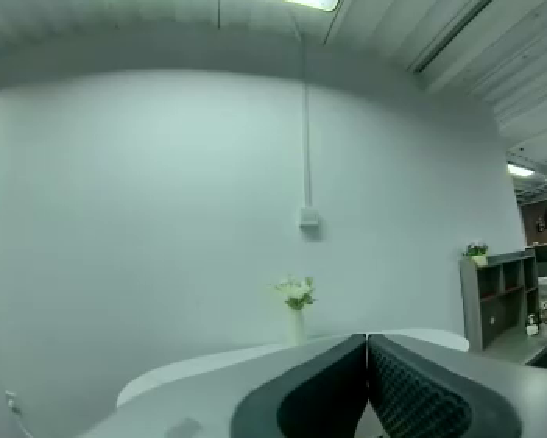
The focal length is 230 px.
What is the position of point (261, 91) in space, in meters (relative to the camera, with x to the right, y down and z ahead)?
(-0.100, -0.692, 1.244)

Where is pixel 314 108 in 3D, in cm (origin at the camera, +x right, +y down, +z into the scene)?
(19.7, -62.3, 125.0)

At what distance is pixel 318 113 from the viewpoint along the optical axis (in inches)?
49.13

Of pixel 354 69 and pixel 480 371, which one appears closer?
pixel 480 371

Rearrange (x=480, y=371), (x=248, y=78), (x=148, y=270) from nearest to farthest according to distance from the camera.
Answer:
(x=480, y=371)
(x=148, y=270)
(x=248, y=78)

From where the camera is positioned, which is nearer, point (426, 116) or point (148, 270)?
point (148, 270)

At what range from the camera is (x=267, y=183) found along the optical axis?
1151mm

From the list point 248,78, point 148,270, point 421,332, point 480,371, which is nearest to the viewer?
point 480,371

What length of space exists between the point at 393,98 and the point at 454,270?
121.2 centimetres

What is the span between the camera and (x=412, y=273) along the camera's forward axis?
1.101 m

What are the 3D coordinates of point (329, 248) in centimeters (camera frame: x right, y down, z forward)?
(26.3, 14.4, 111.0)

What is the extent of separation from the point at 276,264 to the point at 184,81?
1.071 m

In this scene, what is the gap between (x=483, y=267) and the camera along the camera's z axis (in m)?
0.999

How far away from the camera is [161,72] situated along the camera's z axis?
1227 millimetres

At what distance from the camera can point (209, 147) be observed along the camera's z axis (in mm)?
1166

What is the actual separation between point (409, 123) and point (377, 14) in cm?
73.1

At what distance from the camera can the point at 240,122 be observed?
1201 millimetres

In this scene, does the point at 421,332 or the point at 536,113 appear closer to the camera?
the point at 421,332

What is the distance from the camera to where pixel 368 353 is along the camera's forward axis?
9.1cm

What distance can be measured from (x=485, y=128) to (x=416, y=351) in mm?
2295

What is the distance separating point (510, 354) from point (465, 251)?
2.281ft

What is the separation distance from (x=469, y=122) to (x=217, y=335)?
225.3 centimetres

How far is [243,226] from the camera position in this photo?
1109 mm
